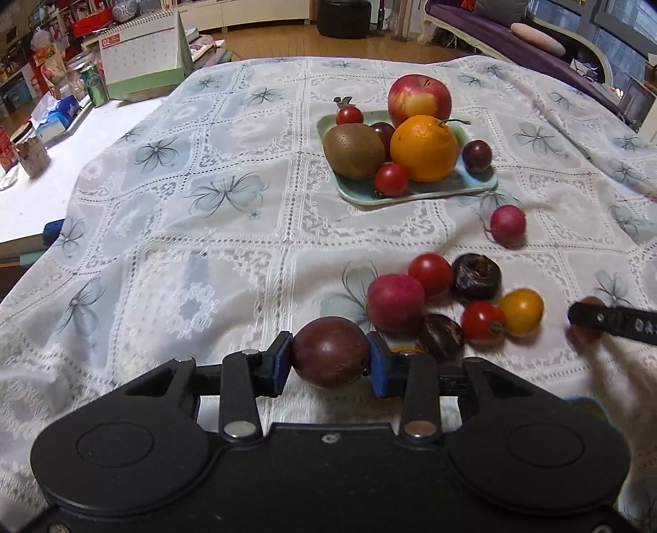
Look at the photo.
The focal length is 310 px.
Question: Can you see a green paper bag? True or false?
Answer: False

